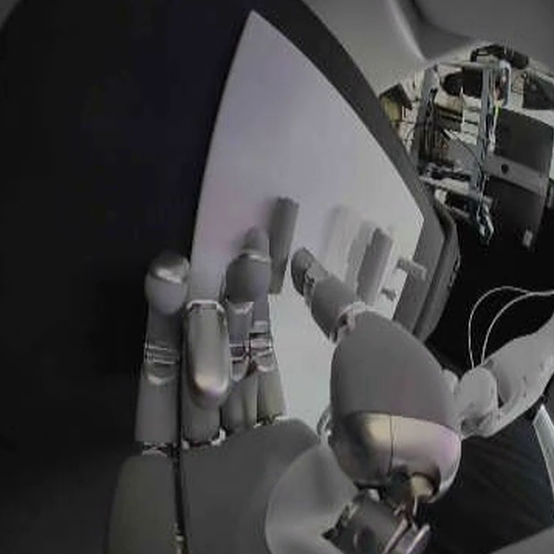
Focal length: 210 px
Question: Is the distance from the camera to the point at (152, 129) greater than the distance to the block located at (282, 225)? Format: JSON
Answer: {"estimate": false}

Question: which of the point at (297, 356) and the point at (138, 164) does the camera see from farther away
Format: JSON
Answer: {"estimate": "point at (297, 356)"}

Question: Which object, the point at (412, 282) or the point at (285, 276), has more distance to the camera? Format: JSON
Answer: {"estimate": "point at (412, 282)"}

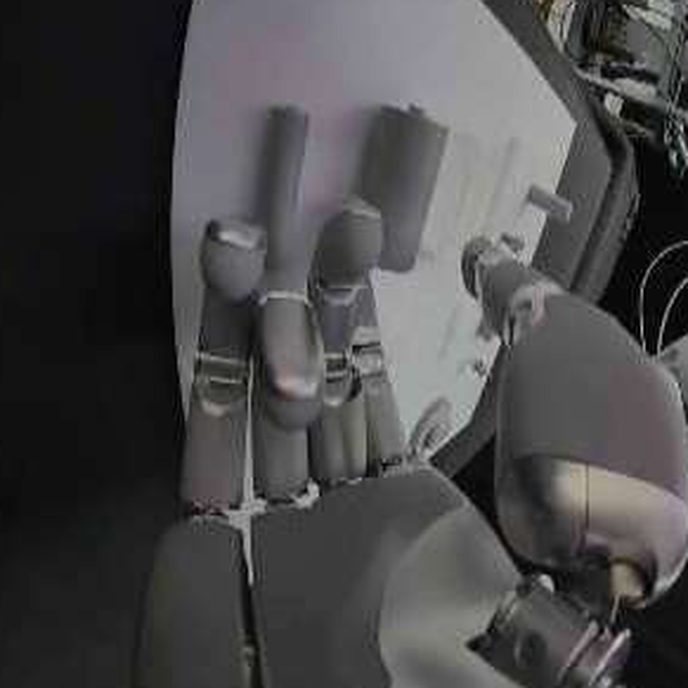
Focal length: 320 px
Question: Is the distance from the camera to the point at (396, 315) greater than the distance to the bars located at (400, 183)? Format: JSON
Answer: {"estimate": true}

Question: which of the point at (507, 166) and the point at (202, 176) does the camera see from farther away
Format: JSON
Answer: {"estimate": "point at (507, 166)"}

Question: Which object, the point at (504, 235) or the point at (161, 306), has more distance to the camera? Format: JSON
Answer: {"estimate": "point at (504, 235)"}

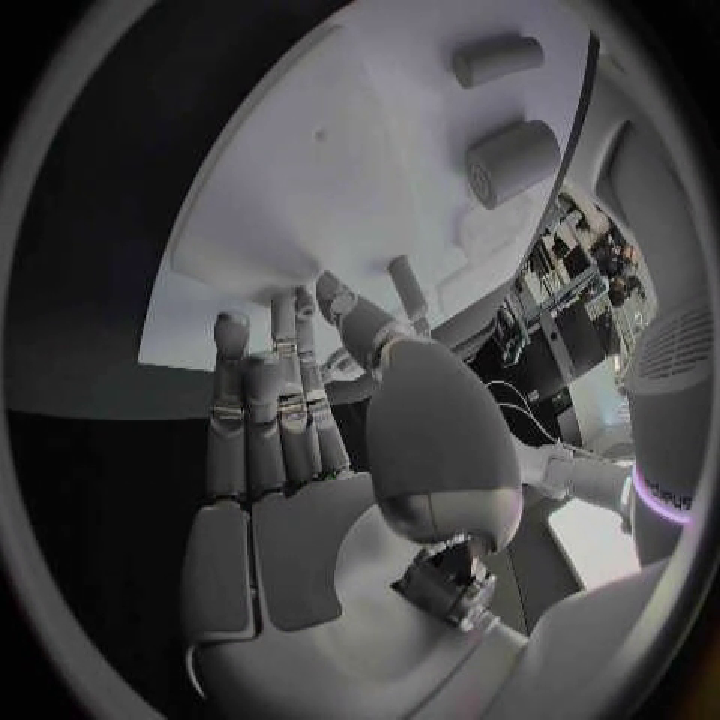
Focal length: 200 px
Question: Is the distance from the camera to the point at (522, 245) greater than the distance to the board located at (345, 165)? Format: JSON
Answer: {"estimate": true}

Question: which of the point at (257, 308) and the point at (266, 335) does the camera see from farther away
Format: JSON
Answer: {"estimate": "point at (266, 335)"}

